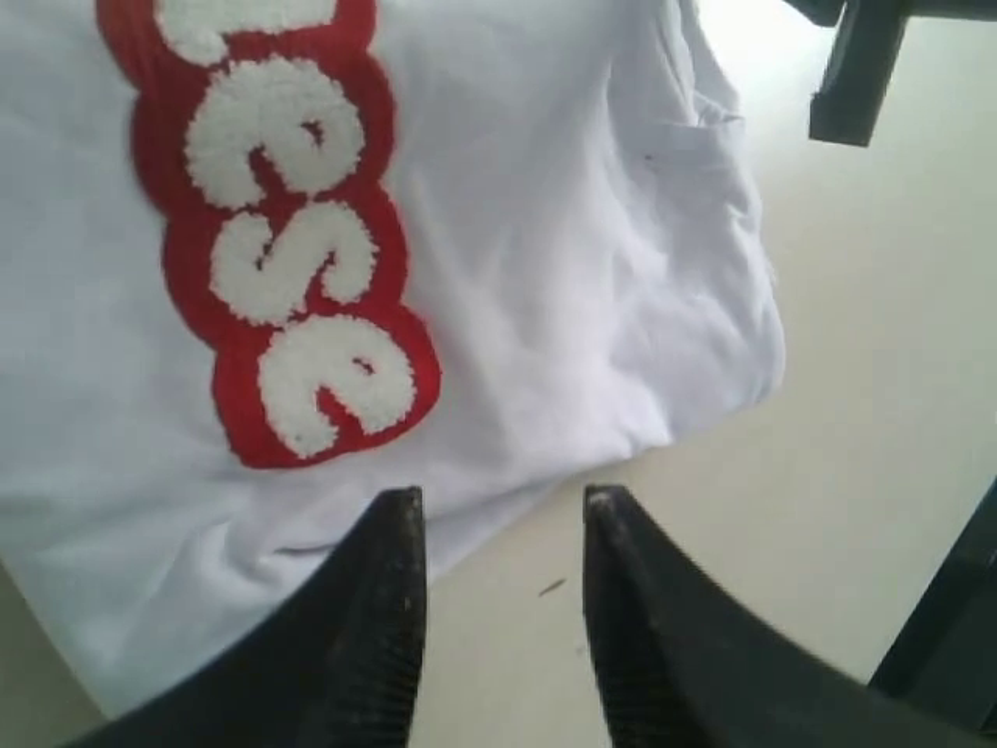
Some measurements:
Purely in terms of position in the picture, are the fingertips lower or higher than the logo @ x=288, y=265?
lower
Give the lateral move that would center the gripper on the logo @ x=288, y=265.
left: 59 mm
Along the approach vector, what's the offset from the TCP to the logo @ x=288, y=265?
106 mm
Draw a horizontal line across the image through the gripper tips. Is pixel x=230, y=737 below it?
yes
